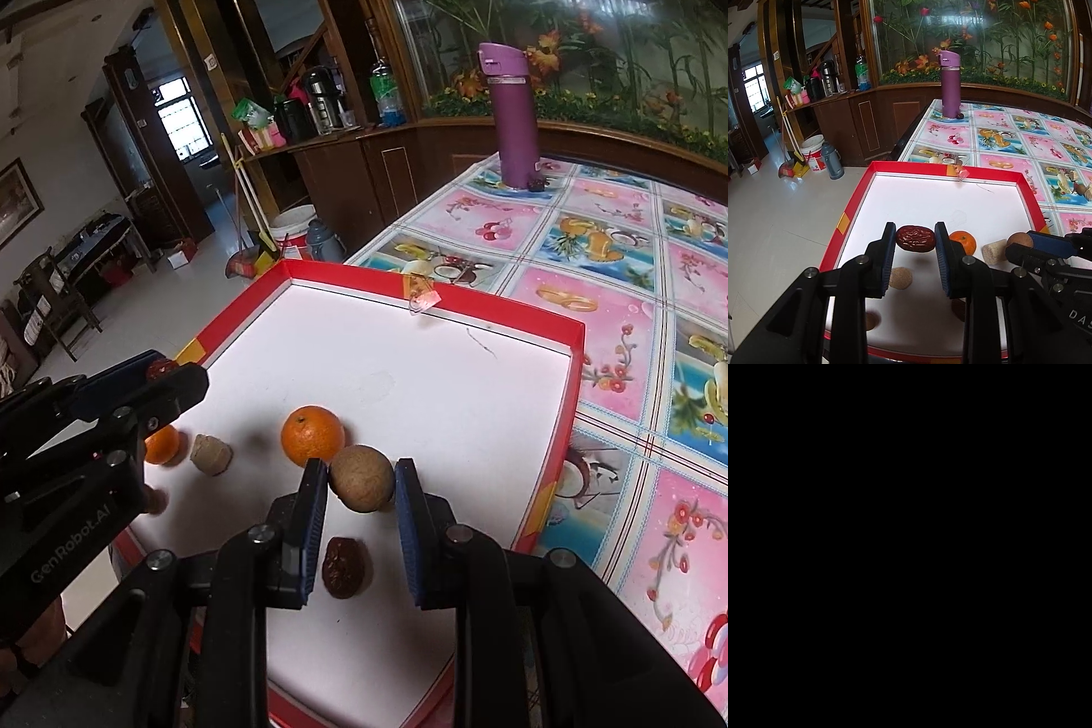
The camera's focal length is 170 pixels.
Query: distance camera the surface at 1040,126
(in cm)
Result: 45 centimetres.
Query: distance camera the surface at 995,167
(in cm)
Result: 31 centimetres.
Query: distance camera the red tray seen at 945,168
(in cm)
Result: 27 centimetres.
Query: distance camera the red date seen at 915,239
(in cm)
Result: 11 centimetres.
